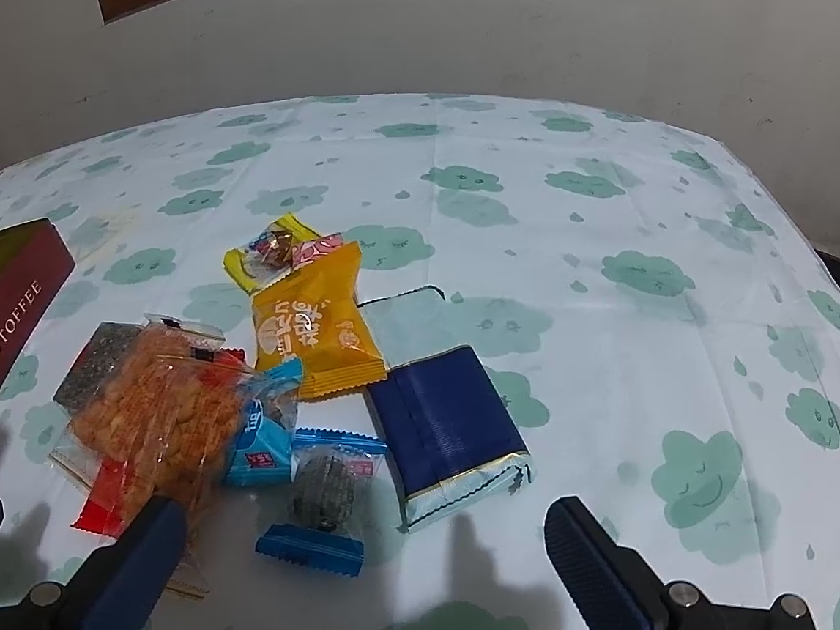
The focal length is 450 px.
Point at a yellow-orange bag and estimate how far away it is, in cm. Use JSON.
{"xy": [308, 318], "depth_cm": 20.9}
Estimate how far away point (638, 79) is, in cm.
86.0
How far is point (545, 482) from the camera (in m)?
0.180
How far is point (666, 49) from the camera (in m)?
0.766
